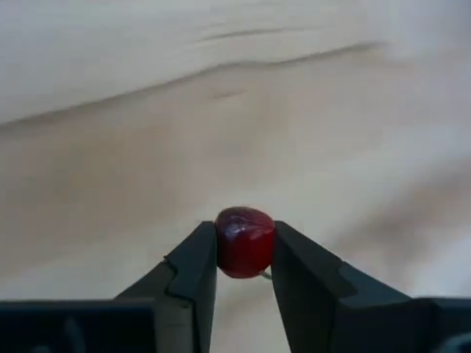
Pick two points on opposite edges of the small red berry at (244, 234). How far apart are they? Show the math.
Actual size ≈ 2.3 cm
Edges: (244, 207), (244, 277)
Size in the image = 277 − 207 = 70 px
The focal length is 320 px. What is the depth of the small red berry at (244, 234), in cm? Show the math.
Distance = focal length × actual size / size in the image = 320 × 2.3 / 70 = 10.5 cm
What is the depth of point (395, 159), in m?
0.189
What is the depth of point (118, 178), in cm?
12.1
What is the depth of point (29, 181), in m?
0.109
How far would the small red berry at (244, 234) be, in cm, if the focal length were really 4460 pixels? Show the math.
Distance = focal length × actual size / size in the image = 4460 × 2.3 / 70 = 146.5 cm
